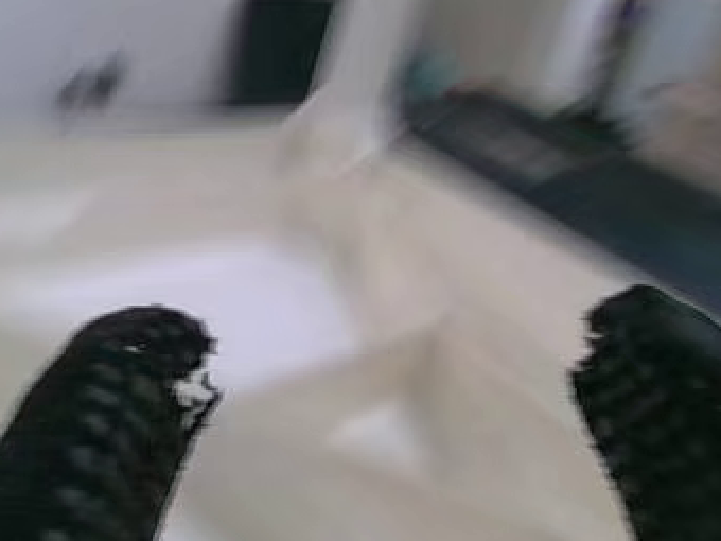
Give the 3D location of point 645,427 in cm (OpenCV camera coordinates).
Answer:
(2.8, 1.5, 8.5)

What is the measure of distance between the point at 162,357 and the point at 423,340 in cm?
21.9

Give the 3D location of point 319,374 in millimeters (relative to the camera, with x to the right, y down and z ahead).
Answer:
(-13, 32, 264)

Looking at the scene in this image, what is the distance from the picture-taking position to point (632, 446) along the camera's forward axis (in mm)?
87

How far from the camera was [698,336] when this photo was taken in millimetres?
85

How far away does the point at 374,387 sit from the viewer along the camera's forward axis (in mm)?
268

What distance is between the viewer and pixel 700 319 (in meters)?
0.090

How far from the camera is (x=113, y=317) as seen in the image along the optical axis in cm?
8.9

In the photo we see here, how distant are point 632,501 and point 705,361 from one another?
1.6 centimetres

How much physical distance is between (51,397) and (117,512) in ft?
0.038

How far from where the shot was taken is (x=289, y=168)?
0.401 m

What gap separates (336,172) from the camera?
40.7 cm

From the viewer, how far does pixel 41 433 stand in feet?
0.226

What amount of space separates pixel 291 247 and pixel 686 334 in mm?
258

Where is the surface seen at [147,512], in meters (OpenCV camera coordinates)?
(-0.020, 0.022, 0.077)

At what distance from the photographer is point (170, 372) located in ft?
0.288
